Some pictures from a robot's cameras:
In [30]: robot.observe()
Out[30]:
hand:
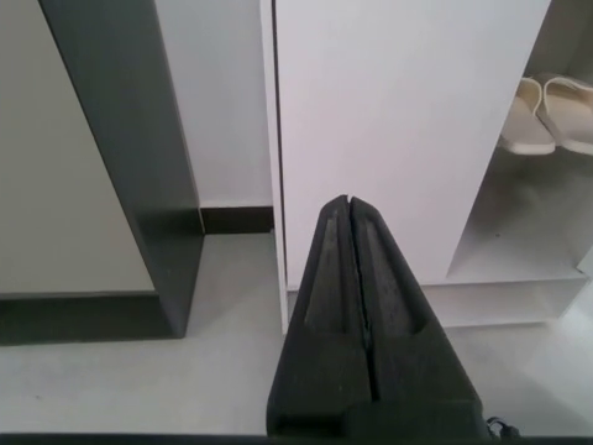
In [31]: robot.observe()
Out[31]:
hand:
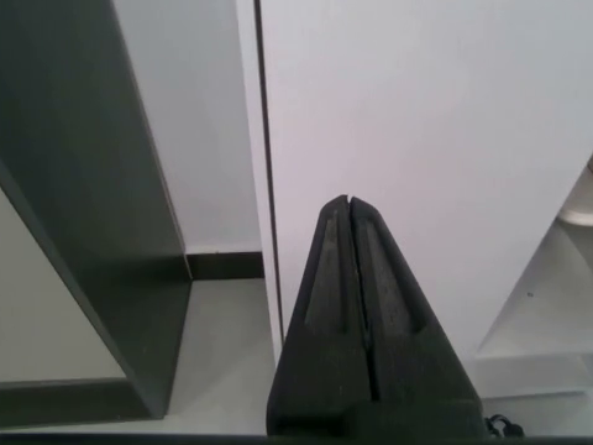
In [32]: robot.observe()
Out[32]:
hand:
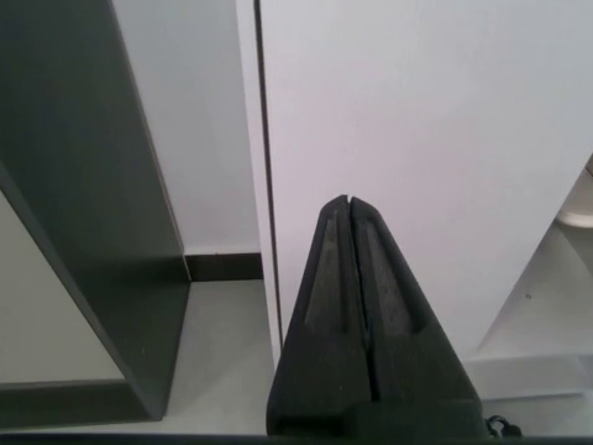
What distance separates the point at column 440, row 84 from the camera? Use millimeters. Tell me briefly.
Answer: Close to 223 mm.
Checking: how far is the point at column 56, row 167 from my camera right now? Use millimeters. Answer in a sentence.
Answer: I'd estimate 319 mm.
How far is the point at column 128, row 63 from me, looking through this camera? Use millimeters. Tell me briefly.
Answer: Maybe 458 mm.
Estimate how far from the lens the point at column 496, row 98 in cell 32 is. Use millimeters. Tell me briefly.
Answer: Approximately 230 mm.
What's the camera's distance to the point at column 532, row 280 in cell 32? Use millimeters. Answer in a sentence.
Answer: I'd estimate 536 mm.
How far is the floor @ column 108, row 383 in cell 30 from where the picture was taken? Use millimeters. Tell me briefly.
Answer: 590 mm from the camera.
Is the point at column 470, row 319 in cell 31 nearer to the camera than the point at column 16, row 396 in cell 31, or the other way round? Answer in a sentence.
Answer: Pretty sure it's the point at column 470, row 319 in cell 31.
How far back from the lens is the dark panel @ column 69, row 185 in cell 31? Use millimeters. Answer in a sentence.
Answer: I'd say 337 mm.
